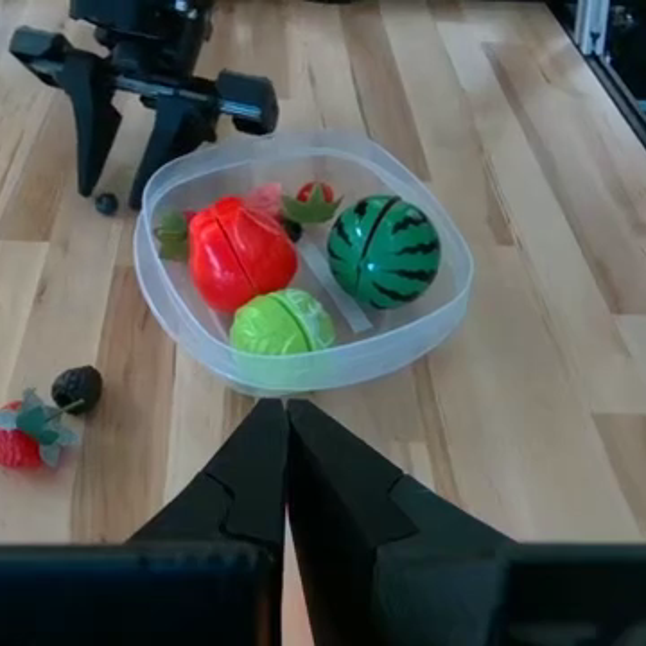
Q: To grab the striped dark-green melon from the side while staying clear of the red apple-like ball near (241, 253), approach from its left or right side, camera's view?
A: Right.
Q: Suppose the image is rotated so its right edge becomes the top edge. Would the dark bumpy berry be below or above the light-green ball near (282, 323)?
A: Below.
Q: Would nudging the camera leftward bring the dark bumpy berry closer to the middle of the view?
A: Yes.
Q: A horizontal line sweeps down the photo from the top edge. Which of the red apple-like ball near (241, 253) or the dark bumpy berry does it touch first?
A: The red apple-like ball.
Q: If someone said the striped dark-green melon is to the right of the light-green ball near (282, 323) in this photo, would they be right?
A: Yes.
